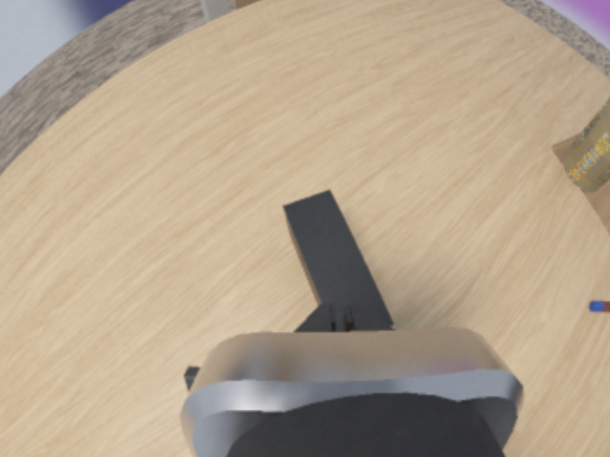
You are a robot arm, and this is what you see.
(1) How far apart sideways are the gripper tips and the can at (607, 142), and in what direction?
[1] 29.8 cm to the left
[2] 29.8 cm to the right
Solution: 2
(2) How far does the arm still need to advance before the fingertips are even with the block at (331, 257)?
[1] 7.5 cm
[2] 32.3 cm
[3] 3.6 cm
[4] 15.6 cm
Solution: 1
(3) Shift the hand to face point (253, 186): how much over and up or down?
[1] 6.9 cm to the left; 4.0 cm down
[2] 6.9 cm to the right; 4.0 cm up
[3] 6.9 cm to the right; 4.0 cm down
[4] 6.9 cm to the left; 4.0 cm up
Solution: 4
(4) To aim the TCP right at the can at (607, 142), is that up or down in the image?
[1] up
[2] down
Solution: 1
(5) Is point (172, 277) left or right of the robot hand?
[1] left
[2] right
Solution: 1
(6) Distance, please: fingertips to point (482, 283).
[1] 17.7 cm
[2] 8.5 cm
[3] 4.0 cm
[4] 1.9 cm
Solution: 1
